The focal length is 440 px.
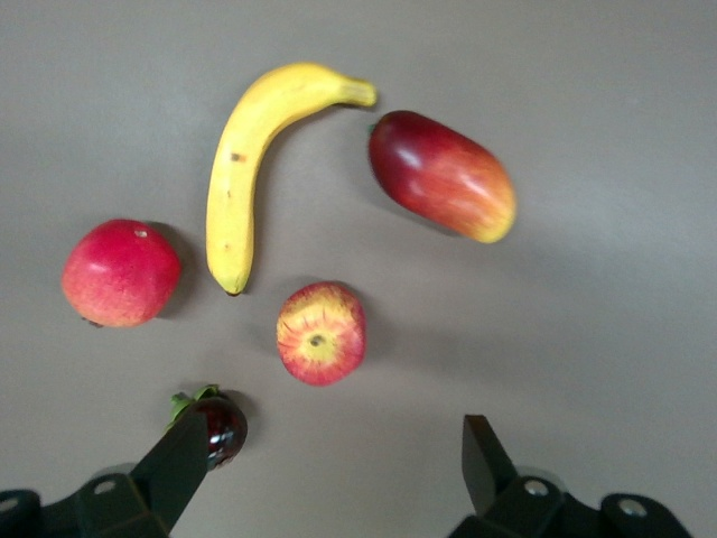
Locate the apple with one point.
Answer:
[322, 332]

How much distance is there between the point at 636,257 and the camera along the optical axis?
357mm

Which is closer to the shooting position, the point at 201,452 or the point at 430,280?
the point at 201,452

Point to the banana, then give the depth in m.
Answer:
(252, 157), 0.311 m

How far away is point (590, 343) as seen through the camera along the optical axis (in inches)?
14.60

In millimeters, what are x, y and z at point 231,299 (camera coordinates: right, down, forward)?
(-110, 22, 366)

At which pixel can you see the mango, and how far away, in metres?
(443, 175), 0.291 metres

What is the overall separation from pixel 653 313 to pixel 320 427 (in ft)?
0.995

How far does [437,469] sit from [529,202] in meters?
0.248

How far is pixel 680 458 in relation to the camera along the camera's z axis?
390 millimetres

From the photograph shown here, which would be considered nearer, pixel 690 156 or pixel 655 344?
pixel 690 156

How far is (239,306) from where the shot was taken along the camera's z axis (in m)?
0.368

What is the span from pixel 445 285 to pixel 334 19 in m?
0.224

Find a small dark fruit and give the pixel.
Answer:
[215,426]

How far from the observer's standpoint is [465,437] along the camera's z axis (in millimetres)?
147

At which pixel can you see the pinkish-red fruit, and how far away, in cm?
(121, 272), 29.6 cm

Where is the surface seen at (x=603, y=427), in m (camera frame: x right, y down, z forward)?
(0.216, 0.137, 0.385)

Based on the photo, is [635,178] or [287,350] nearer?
[287,350]

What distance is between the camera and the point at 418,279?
0.362 meters

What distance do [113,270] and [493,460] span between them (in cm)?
27.6

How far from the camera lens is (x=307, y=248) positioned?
358mm

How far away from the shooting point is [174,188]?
0.349 meters
